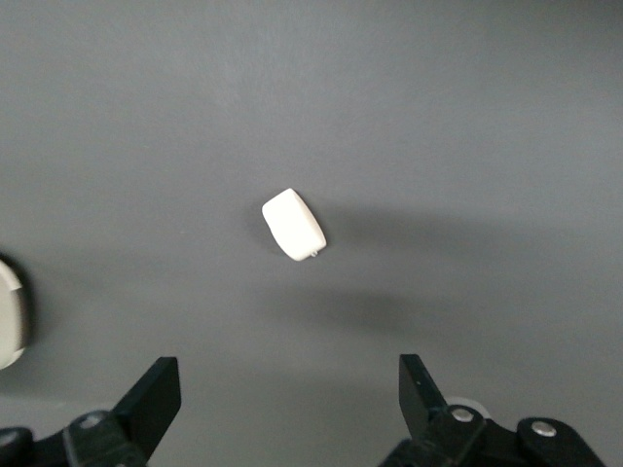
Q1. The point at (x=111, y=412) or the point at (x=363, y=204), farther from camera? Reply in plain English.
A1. The point at (x=363, y=204) is more distant.

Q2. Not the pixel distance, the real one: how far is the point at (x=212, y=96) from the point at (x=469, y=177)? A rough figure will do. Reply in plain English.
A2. Around 24 cm.

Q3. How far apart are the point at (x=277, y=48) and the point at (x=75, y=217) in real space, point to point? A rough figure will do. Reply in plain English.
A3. That's roughly 26 cm.

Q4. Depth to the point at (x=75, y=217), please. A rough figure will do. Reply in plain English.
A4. That's 37 cm.

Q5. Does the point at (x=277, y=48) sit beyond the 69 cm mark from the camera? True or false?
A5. False

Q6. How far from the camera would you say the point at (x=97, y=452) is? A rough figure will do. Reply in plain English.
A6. That's 9 cm.

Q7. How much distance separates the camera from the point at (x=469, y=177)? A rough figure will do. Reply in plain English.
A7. Around 34 cm.

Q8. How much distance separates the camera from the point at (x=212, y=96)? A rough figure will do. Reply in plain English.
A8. Depth: 34 cm.

